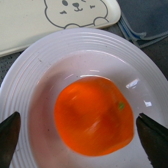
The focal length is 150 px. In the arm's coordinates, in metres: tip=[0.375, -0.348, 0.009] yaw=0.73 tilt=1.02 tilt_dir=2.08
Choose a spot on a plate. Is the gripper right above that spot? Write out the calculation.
Plate: pixel (14, 94)
Going straight down, the gripper lands at: (61, 125)
Error right in the picture ≈ -0.040 m
Error up in the picture ≈ 0.027 m
Picture right, in the arm's axes = (cos(yaw), sin(yaw)) = (cos(0.73), sin(0.73)) = (0.745, 0.667)
Picture up, in the arm's axes = (-sin(yaw), cos(yaw)) = (-0.667, 0.745)
Move = error right * picture right + error up * picture up = -0.040 * (0.745, 0.667) + 0.027 * (-0.667, 0.745) = (-0.048, -0.007) m
Target = tip + move = (0.375, -0.348) + (-0.048, -0.007) = (0.327, -0.355) m
Length of the move = sqrt((-0.048)^2 + (-0.007)^2) = 0.049 m
Lined up (within 0.02 m)? 0.049 >= 0.02, so no
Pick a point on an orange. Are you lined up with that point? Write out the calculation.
Orange: pixel (101, 106)
Going straight down, the gripper lands at: (61, 125)
Error right in the picture ≈ 0.028 m
Error up in the picture ≈ 0.014 m
Picture right, in the arm's axes = (cos(yaw), sin(yaw)) = (cos(0.73), sin(0.73)) = (0.745, 0.667)
Picture up, in the arm's axes = (-sin(yaw), cos(yaw)) = (-0.667, 0.745)
Move = error right * picture right + error up * picture up = 0.028 * (0.745, 0.667) + 0.014 * (-0.667, 0.745) = (0.012, 0.029) m
Target = tip + move = (0.375, -0.348) + (0.012, 0.029) = (0.387, -0.319) m
Length of the move = sqrt(0.012^2 + 0.029^2) = 0.031 m
Lined up (within 0.02 m)? 0.031 >= 0.02, so no
